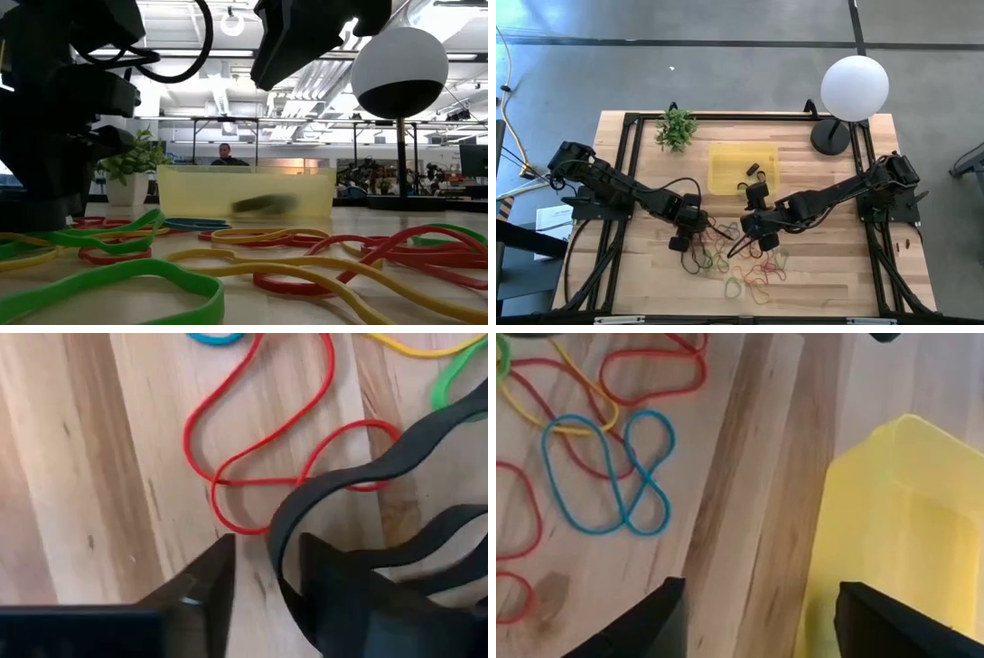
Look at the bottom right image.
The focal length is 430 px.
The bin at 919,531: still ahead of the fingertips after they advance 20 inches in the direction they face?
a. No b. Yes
a

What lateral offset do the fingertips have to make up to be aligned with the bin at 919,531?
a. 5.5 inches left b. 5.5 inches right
b

